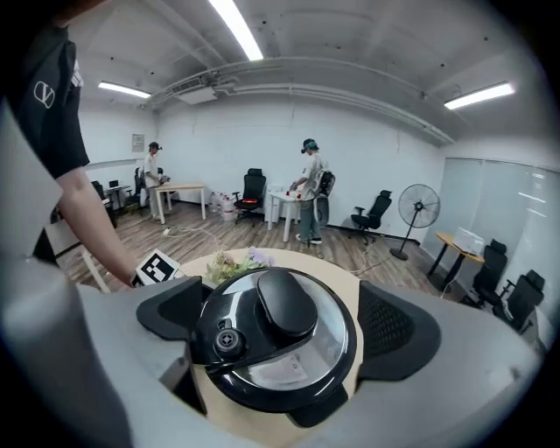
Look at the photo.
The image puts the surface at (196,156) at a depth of 3.23 m.
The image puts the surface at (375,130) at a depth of 2.23 m.
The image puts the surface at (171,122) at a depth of 3.04 m.
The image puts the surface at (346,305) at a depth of 0.43 m.
